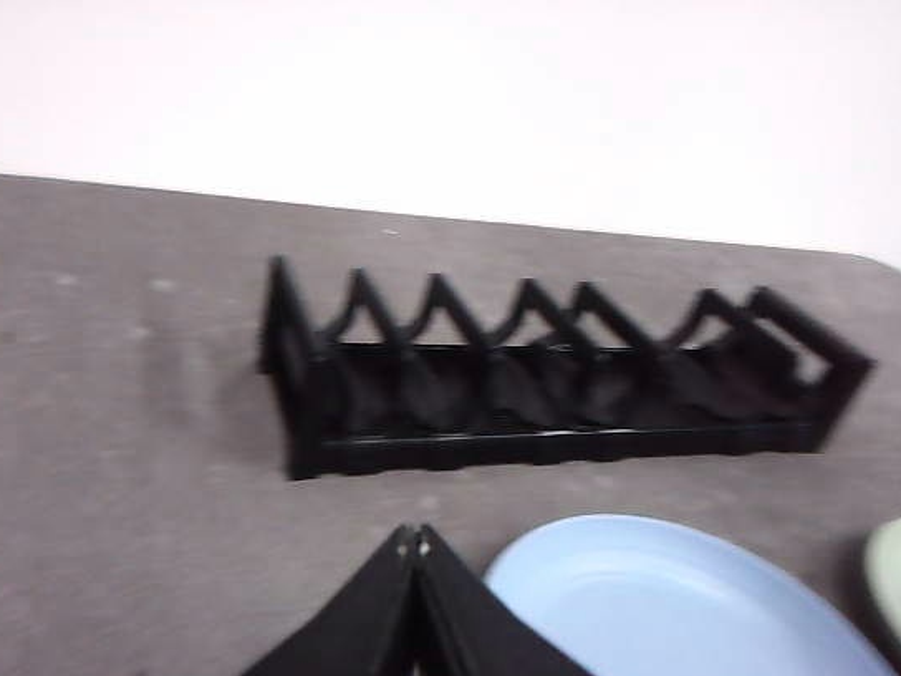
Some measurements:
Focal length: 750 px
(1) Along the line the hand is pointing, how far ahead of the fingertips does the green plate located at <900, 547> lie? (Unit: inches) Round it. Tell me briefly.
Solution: Roughly 11 inches.
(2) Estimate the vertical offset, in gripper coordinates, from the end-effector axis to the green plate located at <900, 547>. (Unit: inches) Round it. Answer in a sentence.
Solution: For the arm to point straight at the green plate located at <900, 547>, its up/down shift in the end effector's frame is 7 inches down.
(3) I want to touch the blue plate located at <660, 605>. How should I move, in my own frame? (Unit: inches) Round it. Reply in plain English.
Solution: Approximately 5 inches to the right, 6 inches down and 8 inches forward.
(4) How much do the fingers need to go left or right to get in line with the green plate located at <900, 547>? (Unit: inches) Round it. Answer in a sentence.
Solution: My estimate is 12 inches to the right.
